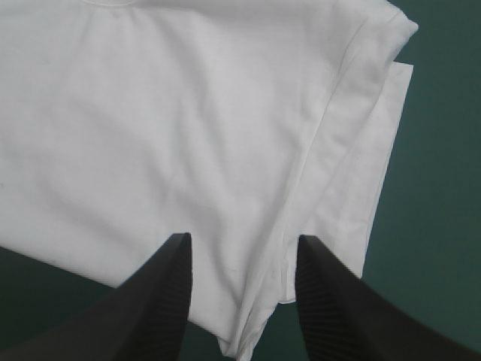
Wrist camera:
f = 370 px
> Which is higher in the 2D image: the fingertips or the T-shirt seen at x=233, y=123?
the T-shirt seen at x=233, y=123
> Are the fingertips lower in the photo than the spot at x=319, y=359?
no
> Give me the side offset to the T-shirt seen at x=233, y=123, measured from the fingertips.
left 0.7 centimetres
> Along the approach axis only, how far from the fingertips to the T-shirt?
roughly 20.0 centimetres
